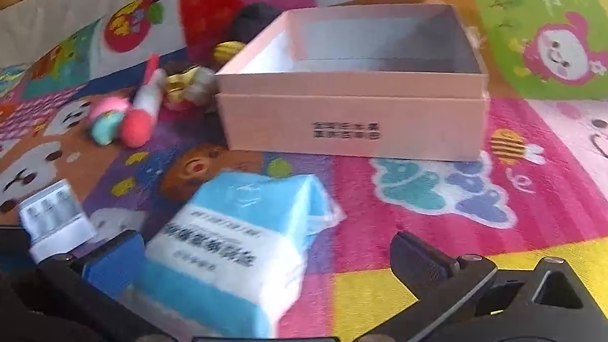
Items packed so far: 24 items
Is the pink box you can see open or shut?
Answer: Open
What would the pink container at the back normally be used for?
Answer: Storing or holding things
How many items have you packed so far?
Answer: 24 items
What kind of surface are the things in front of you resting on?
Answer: A colourful cartoon-patterned cloth or mat
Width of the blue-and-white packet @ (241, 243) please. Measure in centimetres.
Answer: Approx. 6.9 cm.
